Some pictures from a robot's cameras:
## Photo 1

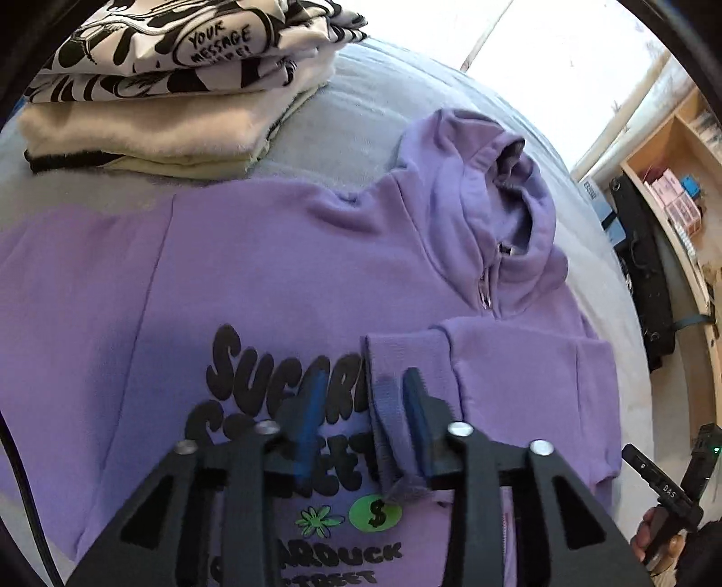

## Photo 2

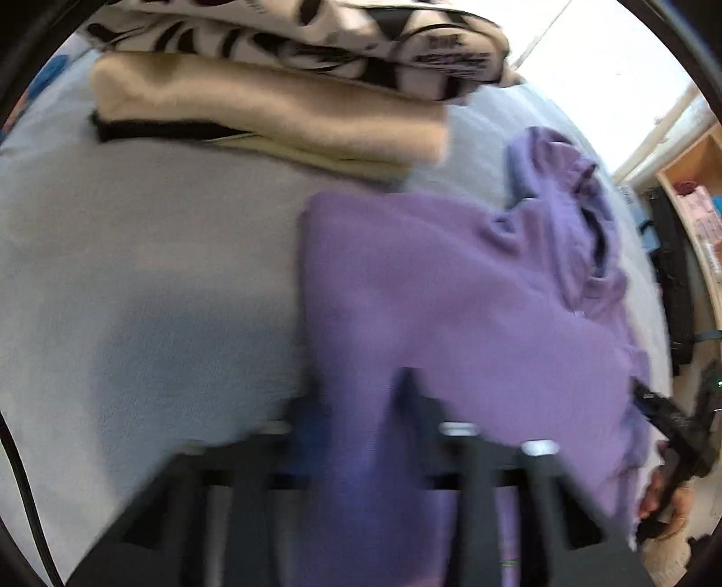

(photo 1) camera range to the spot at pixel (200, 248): 12.3 centimeters.
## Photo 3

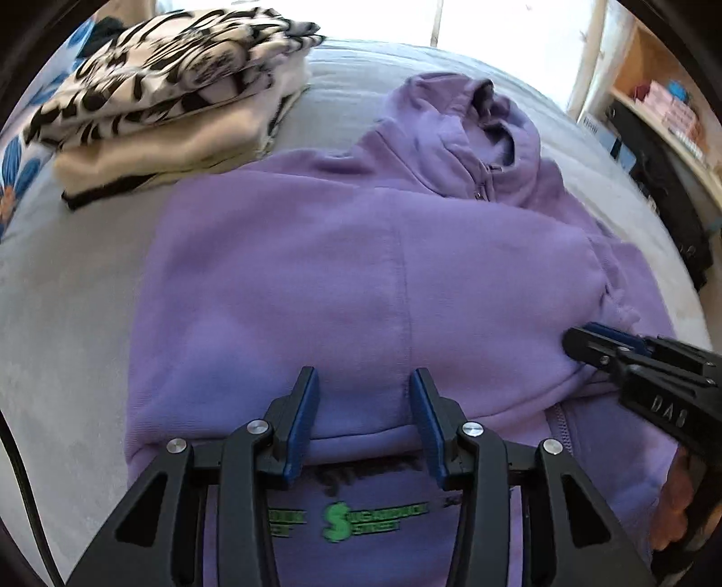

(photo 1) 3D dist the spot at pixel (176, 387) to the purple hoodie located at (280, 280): 7.3 centimeters.
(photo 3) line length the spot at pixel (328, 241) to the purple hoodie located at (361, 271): 2.7 centimeters.
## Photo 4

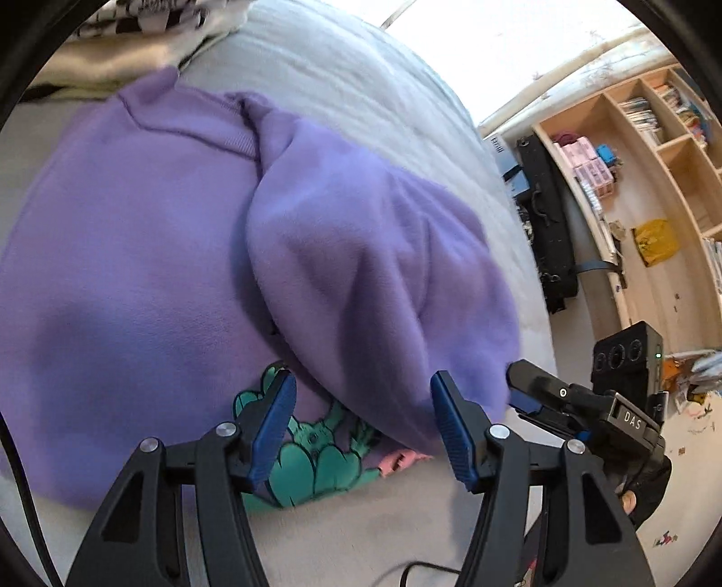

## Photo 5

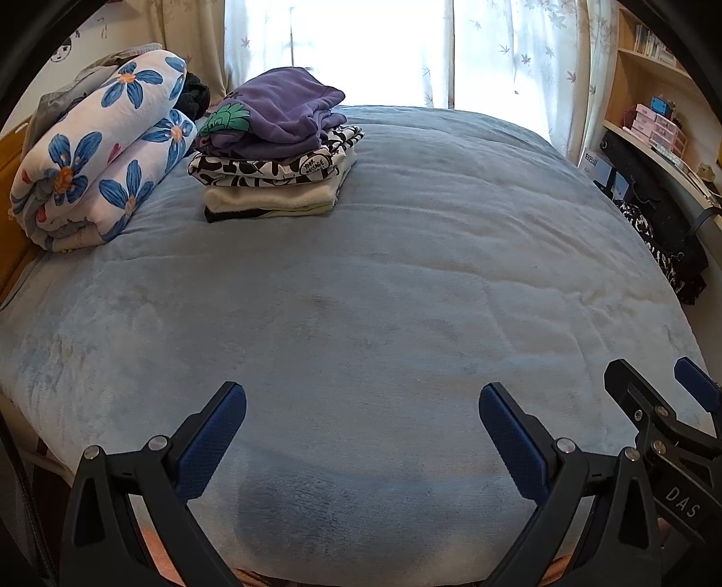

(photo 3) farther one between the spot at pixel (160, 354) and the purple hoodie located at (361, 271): The purple hoodie located at (361, 271).
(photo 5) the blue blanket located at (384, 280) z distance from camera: 33.3 centimeters.
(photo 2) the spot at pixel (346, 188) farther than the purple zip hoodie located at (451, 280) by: 2.3 centimeters.
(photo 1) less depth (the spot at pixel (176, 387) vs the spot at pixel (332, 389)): The spot at pixel (176, 387).
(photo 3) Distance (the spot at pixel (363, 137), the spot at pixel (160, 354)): 21.6 centimeters.
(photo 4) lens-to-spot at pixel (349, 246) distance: 12.3 centimeters.
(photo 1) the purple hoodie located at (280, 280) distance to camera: 13.7 centimeters.
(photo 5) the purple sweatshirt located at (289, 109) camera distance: 42.7 centimeters.
